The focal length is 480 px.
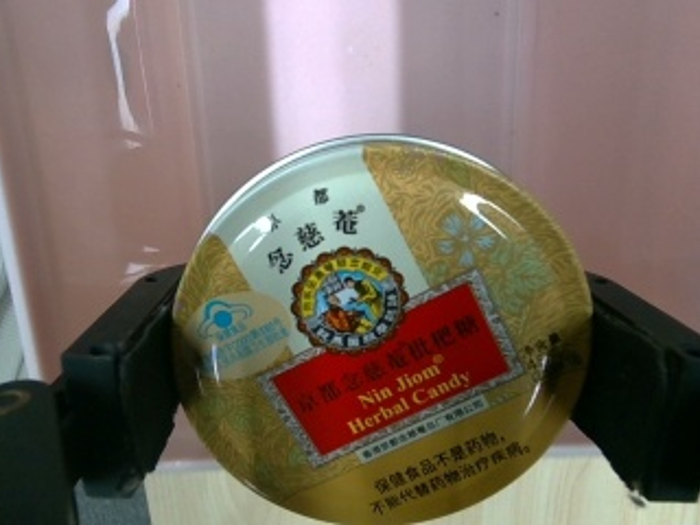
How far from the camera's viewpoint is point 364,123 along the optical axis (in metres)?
0.21

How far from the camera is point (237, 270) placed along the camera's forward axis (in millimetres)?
67

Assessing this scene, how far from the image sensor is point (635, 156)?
0.22 meters

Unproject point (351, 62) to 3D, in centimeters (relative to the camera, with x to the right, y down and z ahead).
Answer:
(0.0, -8.5, 20.2)

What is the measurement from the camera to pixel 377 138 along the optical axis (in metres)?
0.07

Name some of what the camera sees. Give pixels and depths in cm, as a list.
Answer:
- round candy tin (383, 329): 6.9 cm

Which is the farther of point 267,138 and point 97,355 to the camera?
point 267,138

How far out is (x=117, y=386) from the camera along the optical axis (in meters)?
0.06

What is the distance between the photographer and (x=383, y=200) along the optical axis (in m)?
0.06

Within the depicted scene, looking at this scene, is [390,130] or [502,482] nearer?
[502,482]

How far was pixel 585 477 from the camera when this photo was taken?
0.27 meters

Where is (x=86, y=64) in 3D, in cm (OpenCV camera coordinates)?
(-11.3, -8.5, 19.6)

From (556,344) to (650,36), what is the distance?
198mm

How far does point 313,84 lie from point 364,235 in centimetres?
15.8

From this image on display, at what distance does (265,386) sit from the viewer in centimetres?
7.1

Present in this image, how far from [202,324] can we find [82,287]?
0.607 ft

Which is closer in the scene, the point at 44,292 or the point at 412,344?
the point at 412,344

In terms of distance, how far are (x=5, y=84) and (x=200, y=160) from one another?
88 millimetres
